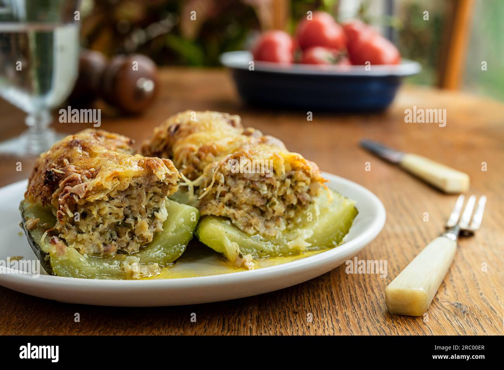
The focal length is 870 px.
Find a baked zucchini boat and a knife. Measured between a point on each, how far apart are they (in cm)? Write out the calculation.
Baked zucchini boat: at (249, 189), depth: about 46.5 cm
Knife: at (422, 168), depth: about 64.5 cm
Difference in the image plane: about 12.8 cm
Depth difference = 64.5 - 46.5 = 18.0 cm
Total distance = sqrt(difference in the image plane^2 + depth difference^2) = sqrt(12.8^2 + 18.0^2) = 22.1 cm
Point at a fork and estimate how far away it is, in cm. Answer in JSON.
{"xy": [432, 262], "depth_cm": 45.3}
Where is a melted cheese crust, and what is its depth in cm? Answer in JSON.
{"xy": [91, 169], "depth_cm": 44.6}
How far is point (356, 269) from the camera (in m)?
0.474
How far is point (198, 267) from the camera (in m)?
0.448
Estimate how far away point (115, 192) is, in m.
0.437
